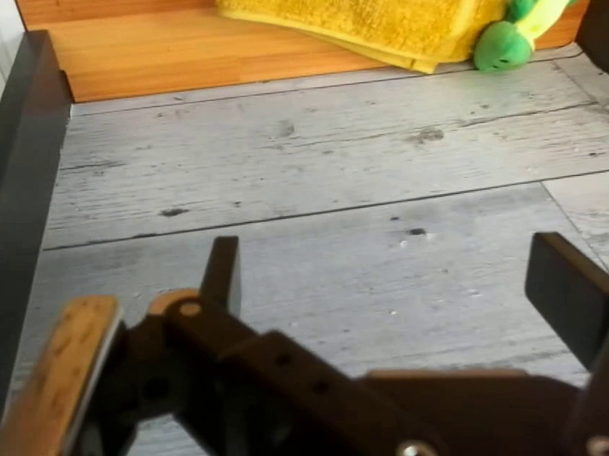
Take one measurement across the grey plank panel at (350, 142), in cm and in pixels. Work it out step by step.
Actual size ≈ 30.1 cm
Endpoints: (57, 182), (607, 108)
Size in the image = √((607 - 57)² + (182 - 108)²) = 555 px
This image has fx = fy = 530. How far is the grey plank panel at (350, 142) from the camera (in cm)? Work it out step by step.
Depth = focal length · actual size / size in the image = 530 · 30.1 / 555 = 28.7 cm
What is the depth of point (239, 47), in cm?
31.0
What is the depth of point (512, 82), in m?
0.324
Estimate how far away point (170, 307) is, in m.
0.113
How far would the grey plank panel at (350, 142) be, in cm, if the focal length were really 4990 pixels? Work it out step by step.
Depth = focal length · actual size / size in the image = 4990 · 30.1 / 555 = 270.6 cm
